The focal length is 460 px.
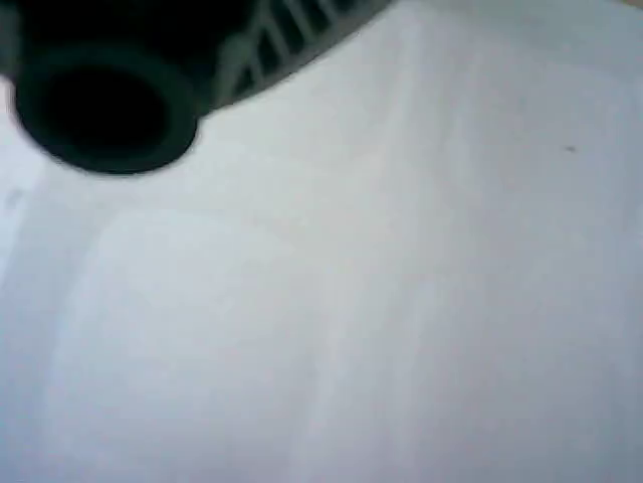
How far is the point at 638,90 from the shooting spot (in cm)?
20.2

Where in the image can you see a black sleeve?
(100,111)

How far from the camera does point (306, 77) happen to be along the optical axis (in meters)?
0.20
